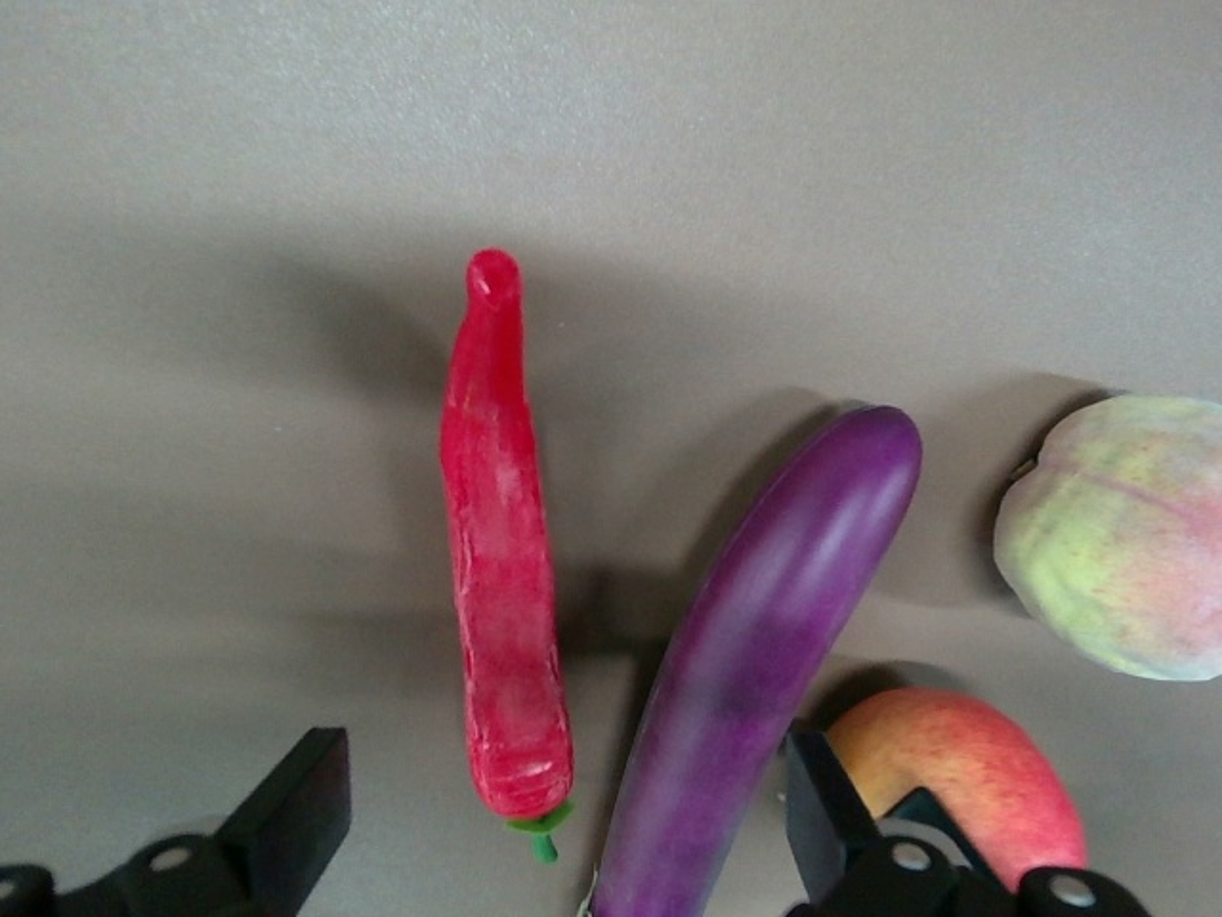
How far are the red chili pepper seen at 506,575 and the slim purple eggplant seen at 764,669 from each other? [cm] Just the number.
7.0

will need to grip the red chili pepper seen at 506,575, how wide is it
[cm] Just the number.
2.5

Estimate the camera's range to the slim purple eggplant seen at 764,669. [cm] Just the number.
18.9

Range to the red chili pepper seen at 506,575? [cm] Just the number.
18.7

